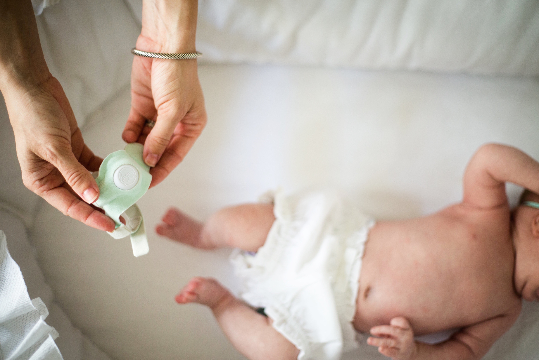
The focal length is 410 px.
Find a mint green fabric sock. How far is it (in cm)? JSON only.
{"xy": [125, 193], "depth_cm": 35.5}
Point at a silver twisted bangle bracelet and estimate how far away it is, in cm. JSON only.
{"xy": [166, 55], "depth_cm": 37.6}
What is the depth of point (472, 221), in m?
0.482
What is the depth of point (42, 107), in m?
0.334
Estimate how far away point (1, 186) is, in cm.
42.4
